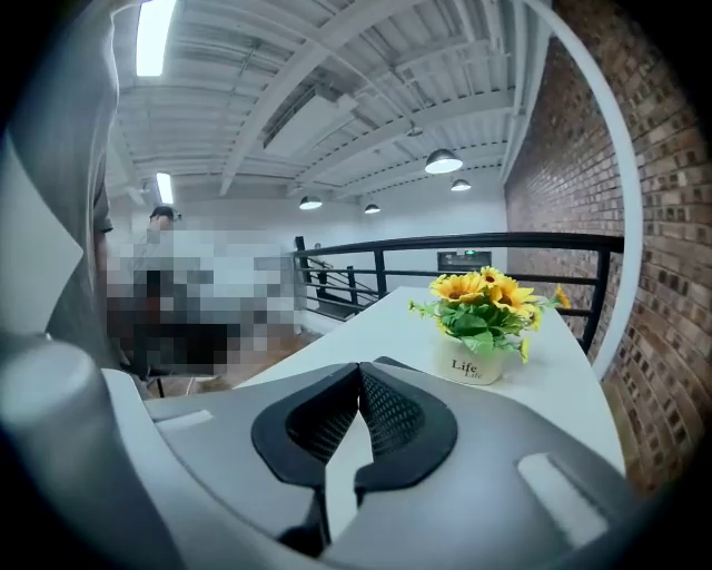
The surface at <367, 346> is how far from the camera?
A: 5.2ft
B: 1.2ft
C: 2.5ft
D: 0.6ft
=> B
In this image, is the surface at <494, 362> over 1ft away from the camera?
A: No
B: Yes
=> A
Does the pot at <482, 364> or the surface at <347, 178> sit farther from the camera?
A: the surface at <347, 178>
B: the pot at <482, 364>
=> A
